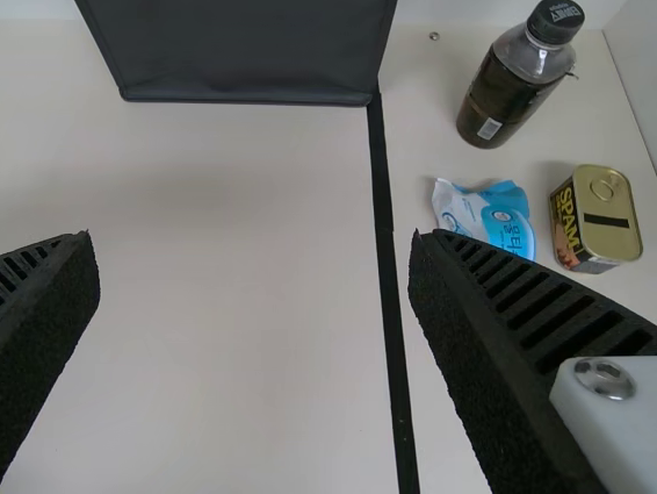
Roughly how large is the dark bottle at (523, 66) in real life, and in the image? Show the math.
Real size ≈ 16.7 cm
Edge pixels: (462, 136), (577, 5)
Size in pixels = sqrt((577 - 462)^2 + (136 - 5)^2) = 174 px
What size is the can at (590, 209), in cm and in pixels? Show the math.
Real size ≈ 10.6 cm
Edge pixels: (581, 165), (603, 271)
Size in pixels = sqrt((603 - 581)^2 + (271 - 165)^2) = 108 px
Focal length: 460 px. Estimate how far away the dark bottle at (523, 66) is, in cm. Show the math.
Distance = focal length * real size / size in pixels = 460 * 16.7 / 174 = 44.1 cm
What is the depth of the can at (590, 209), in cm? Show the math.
Distance = focal length * real size / size in pixels = 460 * 10.6 / 108 = 45.1 cm
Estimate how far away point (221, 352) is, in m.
0.418
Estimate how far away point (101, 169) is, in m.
0.496
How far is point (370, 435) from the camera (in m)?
0.390
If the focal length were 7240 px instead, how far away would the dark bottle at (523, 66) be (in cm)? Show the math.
Distance = focal length * real size / size in pixels = 7240 * 16.7 / 174 = 694.9 cm
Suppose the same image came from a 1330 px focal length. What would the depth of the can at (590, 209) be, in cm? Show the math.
Distance = focal length * real size / size in pixels = 1330 * 10.6 / 108 = 130.5 cm
